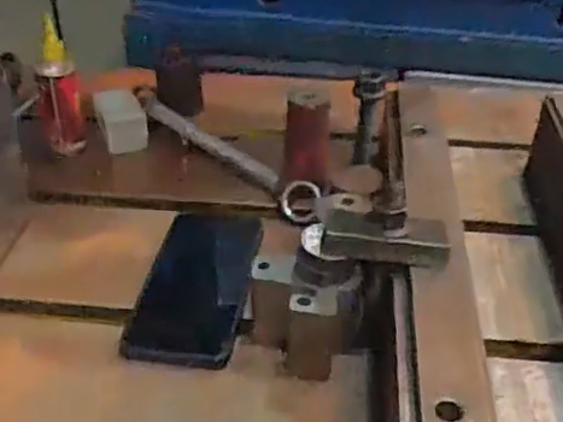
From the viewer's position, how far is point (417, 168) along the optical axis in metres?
0.56

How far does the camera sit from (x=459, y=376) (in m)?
0.38

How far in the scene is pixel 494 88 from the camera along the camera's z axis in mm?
890

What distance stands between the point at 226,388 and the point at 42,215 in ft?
0.83

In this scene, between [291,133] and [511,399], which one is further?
[291,133]

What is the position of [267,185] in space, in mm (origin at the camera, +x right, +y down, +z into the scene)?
(-14, -24, 668)

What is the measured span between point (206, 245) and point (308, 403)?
6.39 inches

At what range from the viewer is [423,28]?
1.15 metres

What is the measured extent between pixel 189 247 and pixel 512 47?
30.13 inches

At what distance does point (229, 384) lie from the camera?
47.3cm

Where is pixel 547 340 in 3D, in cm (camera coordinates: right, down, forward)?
(19.3, 9.4, 51.7)

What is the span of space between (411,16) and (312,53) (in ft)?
0.56

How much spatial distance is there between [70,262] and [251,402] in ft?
0.68

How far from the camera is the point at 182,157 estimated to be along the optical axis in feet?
2.33

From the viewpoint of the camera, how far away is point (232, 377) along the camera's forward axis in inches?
18.78

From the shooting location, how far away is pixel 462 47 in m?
1.15

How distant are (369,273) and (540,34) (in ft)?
2.51

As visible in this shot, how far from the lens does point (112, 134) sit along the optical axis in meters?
0.72

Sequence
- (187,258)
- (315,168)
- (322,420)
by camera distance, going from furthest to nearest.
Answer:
1. (315,168)
2. (187,258)
3. (322,420)

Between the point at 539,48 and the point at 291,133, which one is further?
the point at 539,48

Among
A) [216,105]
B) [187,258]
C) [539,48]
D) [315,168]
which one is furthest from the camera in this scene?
[539,48]

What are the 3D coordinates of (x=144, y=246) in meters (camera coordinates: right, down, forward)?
(-0.116, 0.030, 0.597)

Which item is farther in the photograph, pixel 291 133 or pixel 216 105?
pixel 216 105
